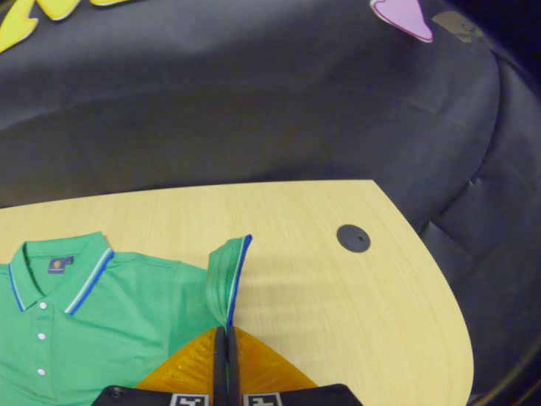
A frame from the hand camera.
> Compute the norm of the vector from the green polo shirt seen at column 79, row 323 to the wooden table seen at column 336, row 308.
About 0.286 m apart.
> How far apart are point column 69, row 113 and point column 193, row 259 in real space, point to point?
Somewhere around 0.286 m.
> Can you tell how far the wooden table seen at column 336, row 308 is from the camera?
0.238 m.
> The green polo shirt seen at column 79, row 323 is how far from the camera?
That's 0.152 m.
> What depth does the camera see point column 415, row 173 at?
The depth is 0.460 m.
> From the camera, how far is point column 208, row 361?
Its depth is about 0.084 m.
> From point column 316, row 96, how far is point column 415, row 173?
They're about 0.316 m apart.
